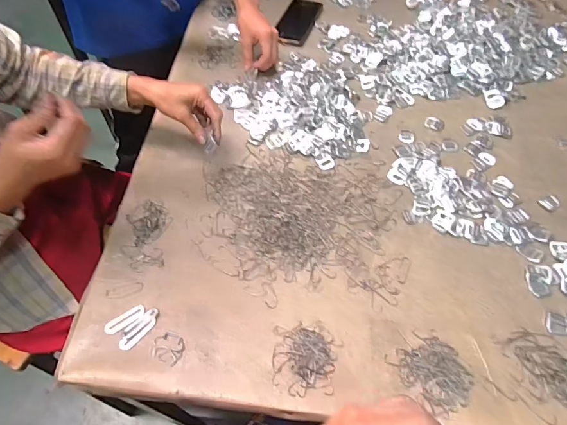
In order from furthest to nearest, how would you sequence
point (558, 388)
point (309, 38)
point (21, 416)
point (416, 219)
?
point (21, 416)
point (309, 38)
point (416, 219)
point (558, 388)

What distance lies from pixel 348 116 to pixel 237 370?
1.585 feet

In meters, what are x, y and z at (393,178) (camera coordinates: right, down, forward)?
(0.181, -0.057, 0.656)

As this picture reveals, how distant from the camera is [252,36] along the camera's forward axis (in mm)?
760

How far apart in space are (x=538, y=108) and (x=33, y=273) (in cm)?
92.9

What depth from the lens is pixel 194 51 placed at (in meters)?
0.858

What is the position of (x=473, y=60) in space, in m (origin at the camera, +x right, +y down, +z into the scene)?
(0.380, -0.305, 0.806)

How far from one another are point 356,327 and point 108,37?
0.851 metres

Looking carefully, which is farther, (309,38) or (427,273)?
(309,38)

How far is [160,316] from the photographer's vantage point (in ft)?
1.696

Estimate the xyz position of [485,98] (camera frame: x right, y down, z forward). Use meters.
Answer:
(0.383, -0.218, 0.767)

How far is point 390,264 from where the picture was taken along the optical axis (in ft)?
1.859

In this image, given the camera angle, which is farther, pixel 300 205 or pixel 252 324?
pixel 300 205

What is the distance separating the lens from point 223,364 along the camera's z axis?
1.591 ft

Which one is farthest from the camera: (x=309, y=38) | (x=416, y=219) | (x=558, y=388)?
(x=309, y=38)

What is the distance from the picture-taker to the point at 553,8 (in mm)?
938

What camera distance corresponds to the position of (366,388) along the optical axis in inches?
18.66

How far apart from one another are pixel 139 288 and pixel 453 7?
2.914 ft

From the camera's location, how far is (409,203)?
62.3 cm

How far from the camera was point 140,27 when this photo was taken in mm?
909

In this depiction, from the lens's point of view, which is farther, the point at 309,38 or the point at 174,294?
the point at 309,38

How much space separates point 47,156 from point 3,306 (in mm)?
333

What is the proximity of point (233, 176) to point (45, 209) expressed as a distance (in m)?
0.316
